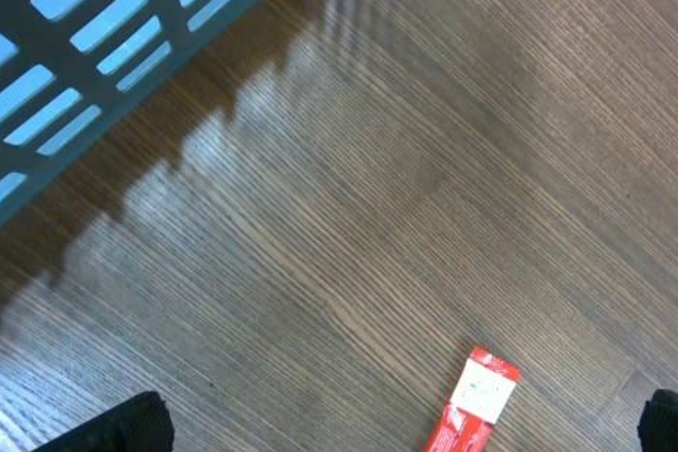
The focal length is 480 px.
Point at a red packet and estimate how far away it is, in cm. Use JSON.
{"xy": [490, 375], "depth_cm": 25.6}
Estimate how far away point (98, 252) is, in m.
0.22
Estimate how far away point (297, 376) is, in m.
0.24
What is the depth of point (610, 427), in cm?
27.8
